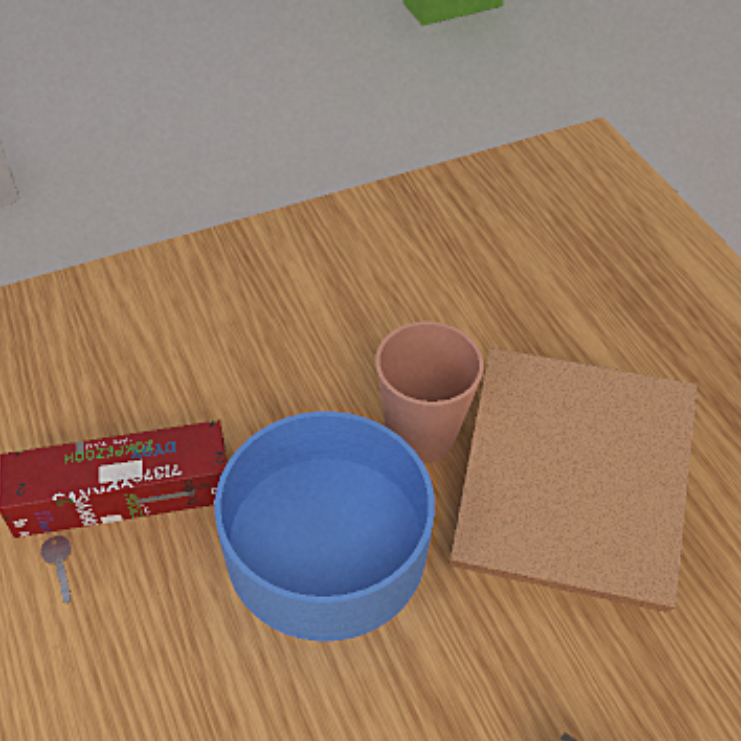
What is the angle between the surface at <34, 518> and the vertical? about 0 degrees
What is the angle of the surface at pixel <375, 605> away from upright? about 1 degree
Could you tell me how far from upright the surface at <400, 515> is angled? about 89 degrees
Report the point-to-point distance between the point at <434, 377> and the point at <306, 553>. about 0.168m
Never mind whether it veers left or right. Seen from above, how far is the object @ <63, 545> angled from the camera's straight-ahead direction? about 33 degrees
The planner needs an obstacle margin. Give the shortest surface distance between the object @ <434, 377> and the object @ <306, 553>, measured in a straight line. about 0.013m
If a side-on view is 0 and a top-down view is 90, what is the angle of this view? about 51 degrees
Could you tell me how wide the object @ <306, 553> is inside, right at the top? about 0.138m
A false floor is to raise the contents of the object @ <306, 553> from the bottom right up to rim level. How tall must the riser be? about 0.054m
